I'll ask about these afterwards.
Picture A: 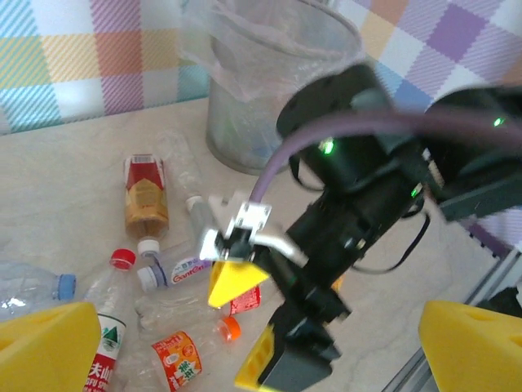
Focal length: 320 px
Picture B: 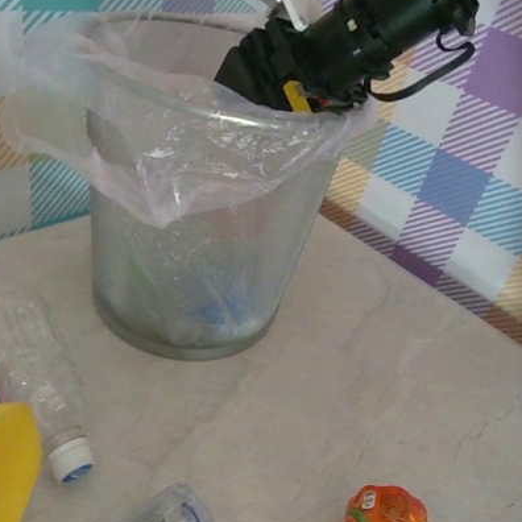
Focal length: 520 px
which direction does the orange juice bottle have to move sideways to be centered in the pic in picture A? right
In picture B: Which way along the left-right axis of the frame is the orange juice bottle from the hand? right
